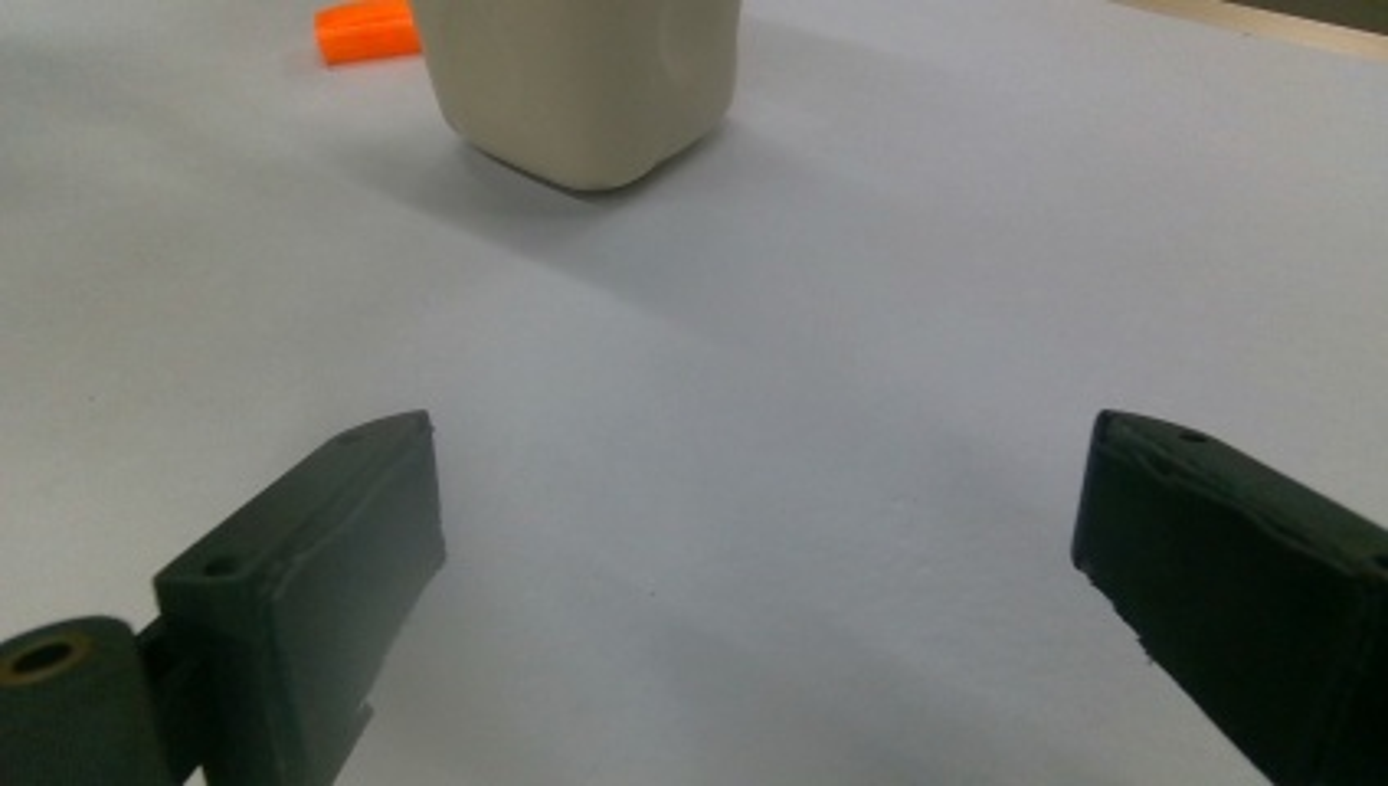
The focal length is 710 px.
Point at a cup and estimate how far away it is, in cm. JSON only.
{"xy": [574, 83], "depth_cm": 19.1}
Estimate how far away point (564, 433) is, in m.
0.164
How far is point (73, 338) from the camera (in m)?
0.183
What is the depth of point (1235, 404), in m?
0.171
